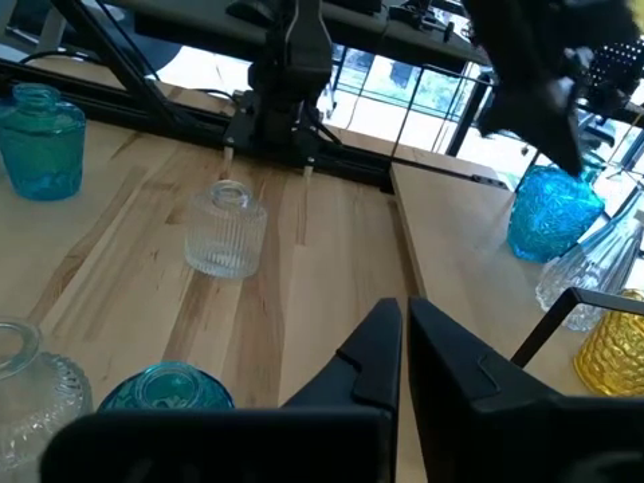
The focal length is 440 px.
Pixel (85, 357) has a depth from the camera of 317 millimetres.
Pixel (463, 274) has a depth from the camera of 430 millimetres.
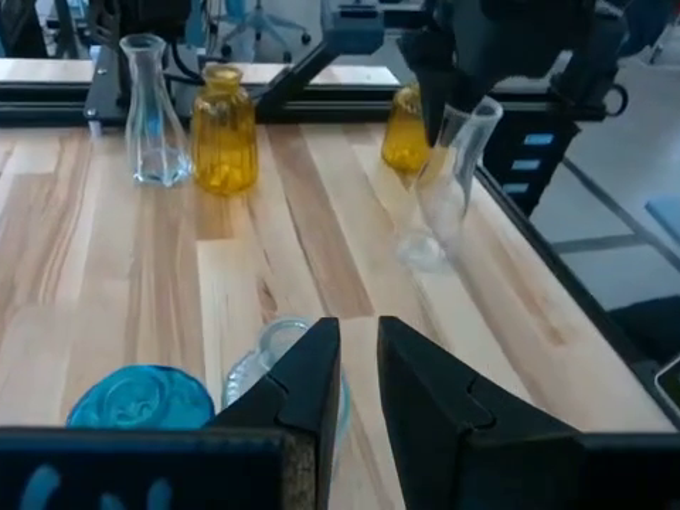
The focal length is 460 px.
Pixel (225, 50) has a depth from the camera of 2929 millimetres.
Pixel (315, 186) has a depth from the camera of 483 millimetres.
